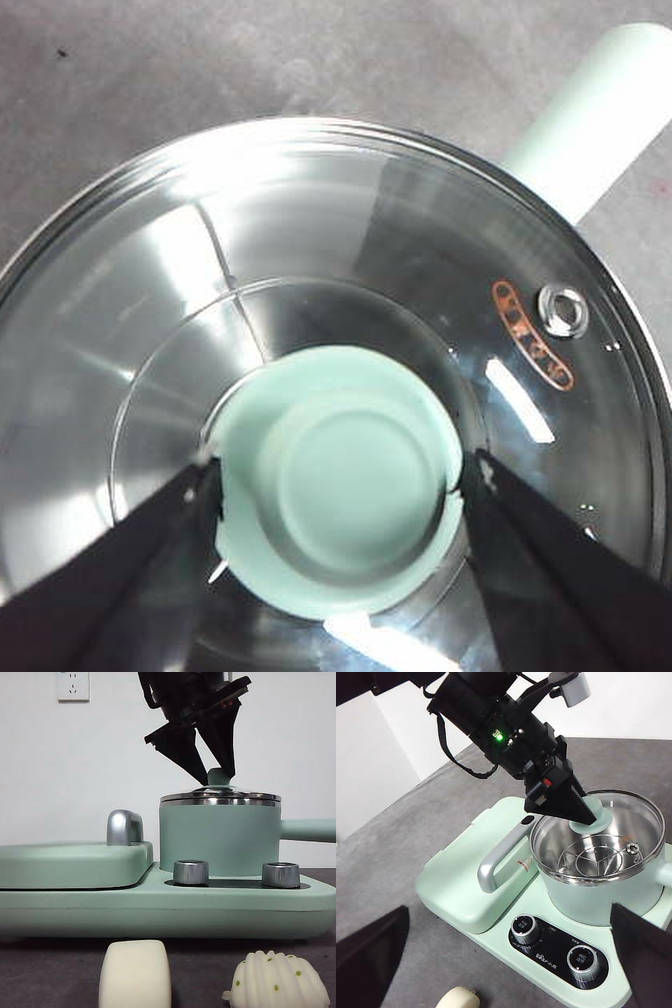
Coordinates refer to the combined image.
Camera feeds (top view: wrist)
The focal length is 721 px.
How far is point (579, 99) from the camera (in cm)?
20.8
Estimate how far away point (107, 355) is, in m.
0.170
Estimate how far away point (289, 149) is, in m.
0.162
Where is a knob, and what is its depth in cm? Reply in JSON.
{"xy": [342, 478], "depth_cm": 10.5}
